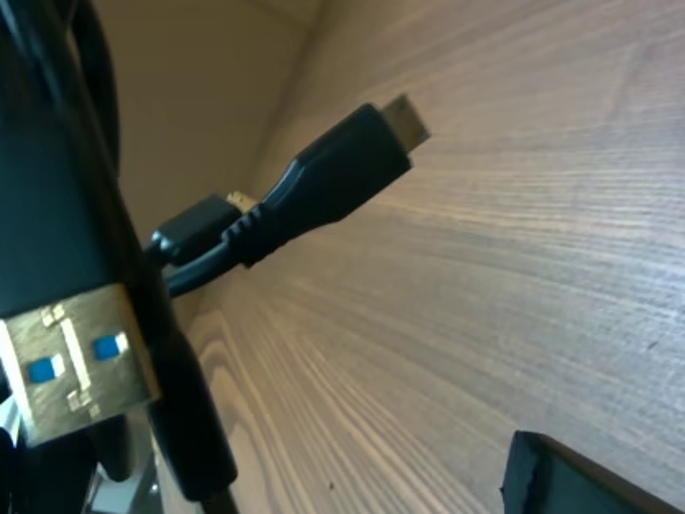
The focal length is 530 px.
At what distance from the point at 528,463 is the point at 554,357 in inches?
6.34

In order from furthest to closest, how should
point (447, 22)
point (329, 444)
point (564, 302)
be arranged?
point (447, 22)
point (329, 444)
point (564, 302)

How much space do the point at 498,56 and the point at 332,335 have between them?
0.747ft

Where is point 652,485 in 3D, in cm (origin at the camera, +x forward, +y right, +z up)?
(19.4, 10.4, -7.7)

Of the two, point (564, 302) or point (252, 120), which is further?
point (252, 120)

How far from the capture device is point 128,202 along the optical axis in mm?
754

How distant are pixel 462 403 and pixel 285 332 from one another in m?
0.25

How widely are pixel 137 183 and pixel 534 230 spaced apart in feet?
2.05

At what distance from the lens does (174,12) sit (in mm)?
742

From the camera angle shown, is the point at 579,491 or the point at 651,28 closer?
the point at 579,491

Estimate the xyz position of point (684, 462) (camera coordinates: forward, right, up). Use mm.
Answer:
(189, 110, -67)

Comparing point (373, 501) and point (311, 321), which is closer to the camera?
point (373, 501)

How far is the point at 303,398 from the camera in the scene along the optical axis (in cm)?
42.2

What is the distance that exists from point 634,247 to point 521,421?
8.7 cm

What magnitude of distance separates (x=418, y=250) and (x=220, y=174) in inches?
20.38

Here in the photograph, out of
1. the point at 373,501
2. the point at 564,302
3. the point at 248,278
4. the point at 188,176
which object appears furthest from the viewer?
the point at 188,176

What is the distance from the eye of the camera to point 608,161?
26.0 cm

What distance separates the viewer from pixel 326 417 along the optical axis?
0.38 metres

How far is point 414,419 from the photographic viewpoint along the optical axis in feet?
1.00

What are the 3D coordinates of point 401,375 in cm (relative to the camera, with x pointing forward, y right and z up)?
(32.9, 3.4, -7.2)

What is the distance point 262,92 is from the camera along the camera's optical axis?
2.660 ft

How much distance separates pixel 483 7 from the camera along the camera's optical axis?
15.89 inches

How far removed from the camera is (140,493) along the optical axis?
7.391 ft
